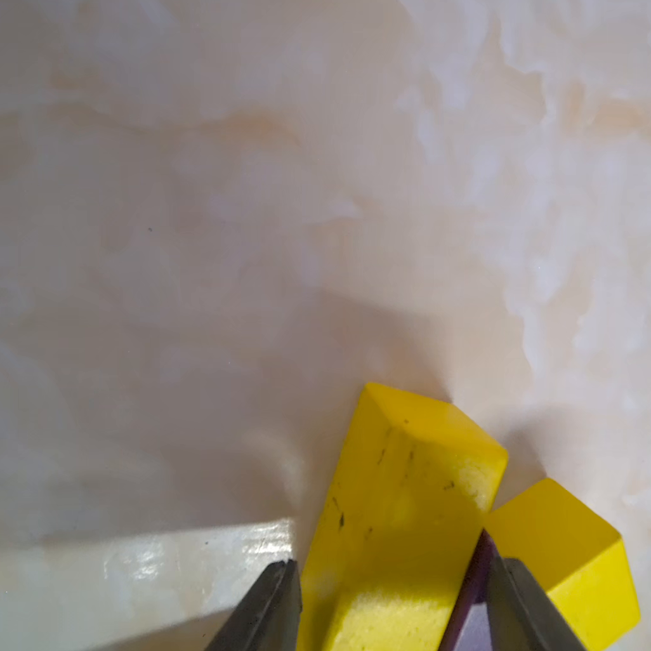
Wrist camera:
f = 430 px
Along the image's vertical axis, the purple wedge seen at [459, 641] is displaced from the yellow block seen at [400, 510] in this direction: down.
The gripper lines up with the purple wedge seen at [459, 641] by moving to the right.
